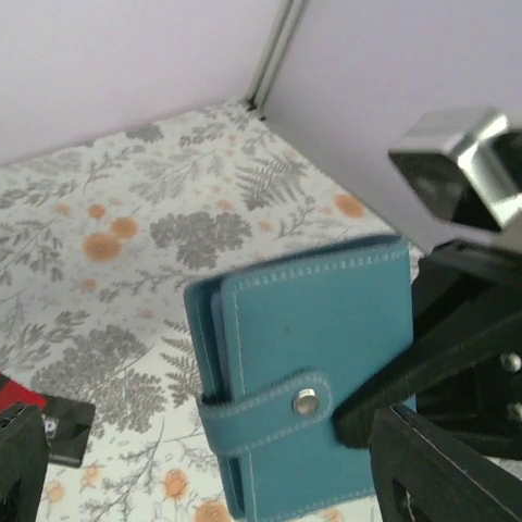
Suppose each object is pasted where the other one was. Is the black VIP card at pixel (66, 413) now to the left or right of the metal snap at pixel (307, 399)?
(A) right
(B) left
(A) right
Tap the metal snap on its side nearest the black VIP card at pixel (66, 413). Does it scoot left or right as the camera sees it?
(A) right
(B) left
(A) right
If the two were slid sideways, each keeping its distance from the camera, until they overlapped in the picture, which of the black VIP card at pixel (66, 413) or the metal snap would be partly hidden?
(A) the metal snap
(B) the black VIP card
(B) the black VIP card
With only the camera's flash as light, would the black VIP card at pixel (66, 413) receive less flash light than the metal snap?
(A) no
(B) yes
(B) yes
